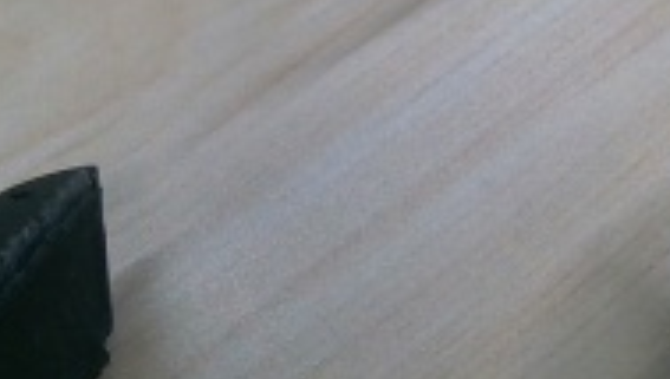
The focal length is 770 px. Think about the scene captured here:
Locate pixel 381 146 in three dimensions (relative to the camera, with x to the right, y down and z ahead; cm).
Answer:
(0.7, -0.7, 12.4)

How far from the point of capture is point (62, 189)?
86 mm

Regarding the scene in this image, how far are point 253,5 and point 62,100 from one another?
0.121 feet

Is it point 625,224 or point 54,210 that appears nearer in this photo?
point 54,210

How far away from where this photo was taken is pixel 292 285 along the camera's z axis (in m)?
0.114

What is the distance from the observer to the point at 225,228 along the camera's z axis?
0.387 feet

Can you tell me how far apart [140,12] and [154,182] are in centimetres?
3.4

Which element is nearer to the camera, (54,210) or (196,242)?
(54,210)

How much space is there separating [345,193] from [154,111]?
0.035 m

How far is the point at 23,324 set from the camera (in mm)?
72

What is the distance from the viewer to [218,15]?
13.6cm

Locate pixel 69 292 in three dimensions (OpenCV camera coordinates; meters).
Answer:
(-0.028, 0.011, 0.083)

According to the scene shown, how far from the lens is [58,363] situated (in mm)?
80

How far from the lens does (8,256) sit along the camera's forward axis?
0.072m

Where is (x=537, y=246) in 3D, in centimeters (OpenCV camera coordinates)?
(3.0, 0.8, 11.6)

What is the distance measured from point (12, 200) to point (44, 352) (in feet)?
0.058

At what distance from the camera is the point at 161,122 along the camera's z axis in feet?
0.415

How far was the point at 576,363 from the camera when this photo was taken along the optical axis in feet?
0.355

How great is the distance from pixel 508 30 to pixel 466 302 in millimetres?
50
